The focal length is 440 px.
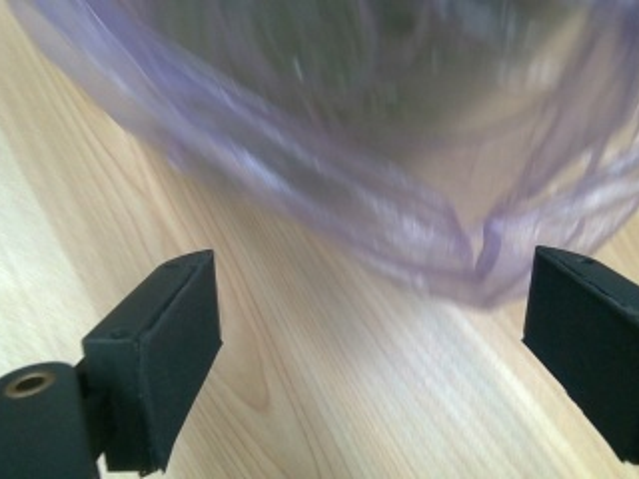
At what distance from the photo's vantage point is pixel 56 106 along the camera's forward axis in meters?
0.197

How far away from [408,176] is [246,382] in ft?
0.435

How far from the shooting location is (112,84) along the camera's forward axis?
207mm

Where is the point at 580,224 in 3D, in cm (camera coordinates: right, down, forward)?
(15.1, -0.9, 24.6)

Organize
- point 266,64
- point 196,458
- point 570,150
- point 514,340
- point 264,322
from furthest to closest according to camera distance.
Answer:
point 570,150, point 266,64, point 514,340, point 264,322, point 196,458

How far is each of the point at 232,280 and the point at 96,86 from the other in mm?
113

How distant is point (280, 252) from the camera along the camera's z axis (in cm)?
19.6

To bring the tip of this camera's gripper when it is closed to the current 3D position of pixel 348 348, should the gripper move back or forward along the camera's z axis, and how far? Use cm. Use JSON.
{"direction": "forward", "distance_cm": 7.6}

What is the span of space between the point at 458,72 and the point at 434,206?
9.7 cm

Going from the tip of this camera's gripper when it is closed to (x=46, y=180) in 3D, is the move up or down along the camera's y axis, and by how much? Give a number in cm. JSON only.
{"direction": "up", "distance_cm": 3.1}

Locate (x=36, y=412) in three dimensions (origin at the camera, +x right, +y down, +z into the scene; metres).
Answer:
(-0.035, 0.022, 0.055)

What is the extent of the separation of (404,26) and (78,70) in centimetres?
18.0

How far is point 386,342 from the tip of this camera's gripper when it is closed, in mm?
92

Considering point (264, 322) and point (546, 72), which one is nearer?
point (264, 322)

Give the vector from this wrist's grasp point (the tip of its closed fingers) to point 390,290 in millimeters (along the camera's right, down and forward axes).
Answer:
(20, 17, 90)

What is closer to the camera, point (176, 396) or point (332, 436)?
point (176, 396)

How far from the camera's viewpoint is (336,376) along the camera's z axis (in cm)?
18.3

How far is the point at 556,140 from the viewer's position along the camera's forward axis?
267mm

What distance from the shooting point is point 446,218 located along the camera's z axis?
0.744 ft

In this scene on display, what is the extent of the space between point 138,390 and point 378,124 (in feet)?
0.671

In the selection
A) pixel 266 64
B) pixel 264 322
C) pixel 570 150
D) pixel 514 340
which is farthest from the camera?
pixel 570 150

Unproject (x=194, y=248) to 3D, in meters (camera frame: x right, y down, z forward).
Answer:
(-0.053, 0.004, 0.188)

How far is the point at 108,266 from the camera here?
0.178m

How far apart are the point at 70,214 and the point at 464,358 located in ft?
0.598

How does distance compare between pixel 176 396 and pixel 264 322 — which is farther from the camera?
pixel 264 322

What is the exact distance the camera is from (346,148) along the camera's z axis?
8.99 inches

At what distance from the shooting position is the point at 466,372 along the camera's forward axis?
0.644ft
